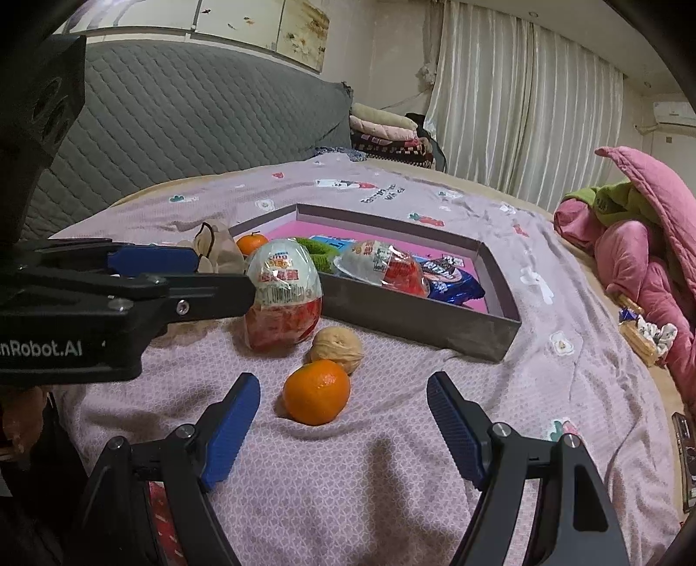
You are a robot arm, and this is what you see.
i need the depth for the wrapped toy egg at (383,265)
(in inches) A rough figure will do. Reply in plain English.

The range from the camera to the wrapped toy egg at (383,265) is 8 inches.

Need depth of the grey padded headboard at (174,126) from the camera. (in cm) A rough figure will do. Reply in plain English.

From the viewpoint of this photo, the grey padded headboard at (174,126) is 57 centimetres away.

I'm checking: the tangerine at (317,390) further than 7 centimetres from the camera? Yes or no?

yes

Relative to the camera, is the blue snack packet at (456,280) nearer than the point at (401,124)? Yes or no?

yes

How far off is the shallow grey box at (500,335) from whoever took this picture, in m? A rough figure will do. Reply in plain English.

The range from the camera to the shallow grey box at (500,335) is 0.18 metres.

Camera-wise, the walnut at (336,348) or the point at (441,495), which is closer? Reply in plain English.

Weighing the walnut at (336,348) against the point at (441,495) for camera distance, the nearer is the point at (441,495).

